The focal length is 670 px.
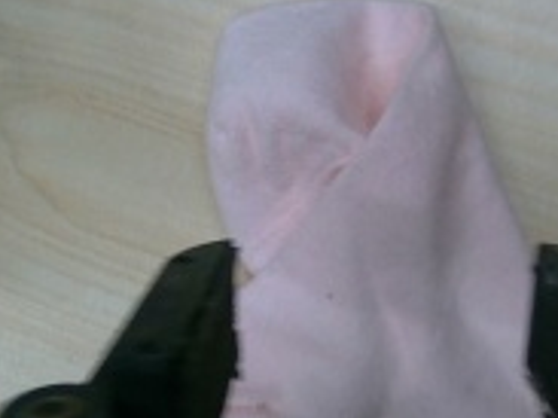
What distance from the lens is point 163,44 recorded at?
166mm

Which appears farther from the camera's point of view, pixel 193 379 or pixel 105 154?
pixel 105 154

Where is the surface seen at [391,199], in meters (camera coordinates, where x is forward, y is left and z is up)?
(0.151, -0.026, 0.002)

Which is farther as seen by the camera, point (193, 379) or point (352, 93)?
point (352, 93)

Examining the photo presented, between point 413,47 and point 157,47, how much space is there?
0.202 ft

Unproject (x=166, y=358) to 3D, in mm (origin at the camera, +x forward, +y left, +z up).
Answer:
(71, 12, -16)

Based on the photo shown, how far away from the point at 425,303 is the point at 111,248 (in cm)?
7.7

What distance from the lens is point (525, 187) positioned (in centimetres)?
15.3

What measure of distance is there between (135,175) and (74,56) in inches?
1.30

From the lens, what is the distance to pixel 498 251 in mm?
152

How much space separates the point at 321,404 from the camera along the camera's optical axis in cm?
15.3

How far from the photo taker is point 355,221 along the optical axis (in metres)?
0.152

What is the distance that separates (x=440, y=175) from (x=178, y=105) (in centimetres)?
6.5

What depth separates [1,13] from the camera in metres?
0.172

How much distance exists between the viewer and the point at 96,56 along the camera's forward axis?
0.168 metres

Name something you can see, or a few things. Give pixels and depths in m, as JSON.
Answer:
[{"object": "folded pink sock", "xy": [373, 239], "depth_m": 0.152}]

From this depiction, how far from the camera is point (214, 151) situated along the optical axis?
16.3cm
